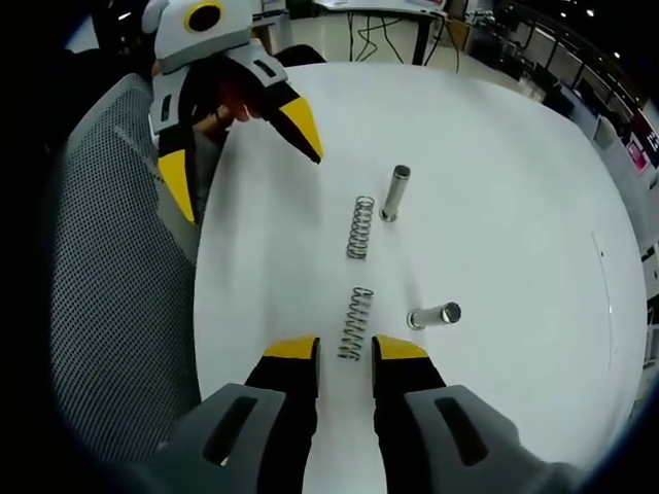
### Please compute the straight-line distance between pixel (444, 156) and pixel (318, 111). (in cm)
approx. 17 cm

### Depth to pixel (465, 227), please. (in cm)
approx. 18 cm

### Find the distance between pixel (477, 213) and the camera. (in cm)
approx. 19 cm

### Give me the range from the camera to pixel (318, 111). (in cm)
approx. 26 cm

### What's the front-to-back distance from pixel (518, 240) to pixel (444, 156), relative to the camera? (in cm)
approx. 4 cm

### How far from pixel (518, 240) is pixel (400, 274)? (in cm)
approx. 15 cm

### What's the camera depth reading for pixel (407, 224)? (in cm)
approx. 18 cm

